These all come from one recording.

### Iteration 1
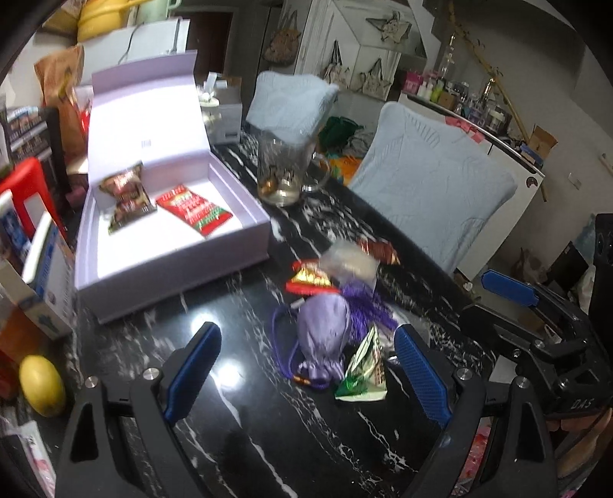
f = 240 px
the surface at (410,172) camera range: 0.572 m

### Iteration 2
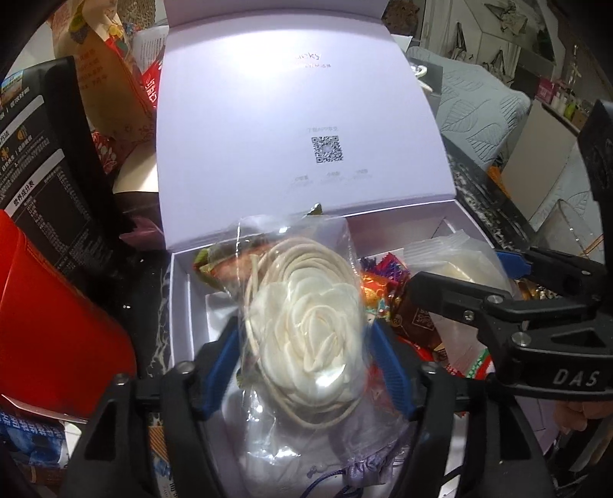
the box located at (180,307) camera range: 0.120 m
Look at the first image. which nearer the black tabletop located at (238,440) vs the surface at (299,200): the black tabletop located at (238,440)
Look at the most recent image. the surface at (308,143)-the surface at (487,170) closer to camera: the surface at (308,143)
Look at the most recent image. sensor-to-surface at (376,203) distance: 0.149 m
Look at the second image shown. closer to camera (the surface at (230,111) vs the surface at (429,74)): the surface at (230,111)
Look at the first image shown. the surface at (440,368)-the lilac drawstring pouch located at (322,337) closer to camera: the surface at (440,368)
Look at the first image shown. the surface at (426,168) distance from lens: 0.544 m
